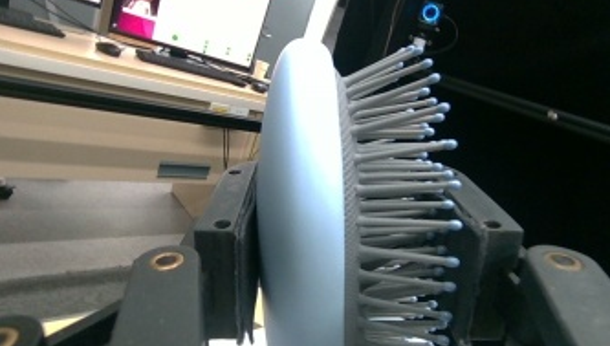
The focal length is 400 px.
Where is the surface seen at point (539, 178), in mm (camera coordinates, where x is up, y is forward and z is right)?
(-16, 1159, 681)

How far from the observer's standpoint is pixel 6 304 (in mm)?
1172

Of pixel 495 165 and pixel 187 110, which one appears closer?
pixel 187 110

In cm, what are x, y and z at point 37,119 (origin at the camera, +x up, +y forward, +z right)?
(16.0, 117.8, -80.7)

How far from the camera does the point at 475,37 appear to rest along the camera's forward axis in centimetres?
133.2

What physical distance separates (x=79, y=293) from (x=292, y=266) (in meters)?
1.489

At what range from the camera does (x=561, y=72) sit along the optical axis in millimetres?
1127

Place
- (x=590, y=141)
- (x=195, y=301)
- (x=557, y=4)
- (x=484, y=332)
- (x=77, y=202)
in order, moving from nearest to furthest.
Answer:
1. (x=195, y=301)
2. (x=484, y=332)
3. (x=590, y=141)
4. (x=557, y=4)
5. (x=77, y=202)

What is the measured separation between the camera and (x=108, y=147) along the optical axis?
52.99 inches

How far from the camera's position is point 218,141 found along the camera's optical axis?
158.2 cm

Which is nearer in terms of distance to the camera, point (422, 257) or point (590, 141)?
point (422, 257)

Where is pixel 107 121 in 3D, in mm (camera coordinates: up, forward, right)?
(170, 1298, -654)

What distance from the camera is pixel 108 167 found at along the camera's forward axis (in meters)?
1.380

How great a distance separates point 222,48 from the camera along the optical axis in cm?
173.1

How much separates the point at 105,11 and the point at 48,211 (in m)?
0.854

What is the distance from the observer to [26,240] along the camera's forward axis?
1447 millimetres

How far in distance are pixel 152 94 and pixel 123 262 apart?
2.213 feet

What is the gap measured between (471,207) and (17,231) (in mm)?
1790

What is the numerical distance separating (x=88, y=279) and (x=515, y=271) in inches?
61.61

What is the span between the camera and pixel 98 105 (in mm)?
953

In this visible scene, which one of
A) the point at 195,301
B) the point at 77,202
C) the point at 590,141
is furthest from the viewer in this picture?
the point at 77,202

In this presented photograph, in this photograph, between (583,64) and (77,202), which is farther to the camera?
(77,202)

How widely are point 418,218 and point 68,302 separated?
4.811 ft
